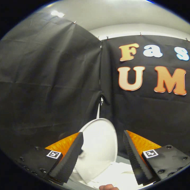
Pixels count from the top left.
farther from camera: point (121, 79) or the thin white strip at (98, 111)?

I'd go with the thin white strip at (98, 111).

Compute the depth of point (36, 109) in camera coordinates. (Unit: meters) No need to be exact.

It's 0.63 meters away.

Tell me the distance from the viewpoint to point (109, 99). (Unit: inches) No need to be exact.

Estimated at 48 inches.

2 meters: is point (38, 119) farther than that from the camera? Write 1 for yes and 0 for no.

0

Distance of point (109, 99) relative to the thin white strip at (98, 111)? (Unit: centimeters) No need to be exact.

That's roughly 30 centimeters.

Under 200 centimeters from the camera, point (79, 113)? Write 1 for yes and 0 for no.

1

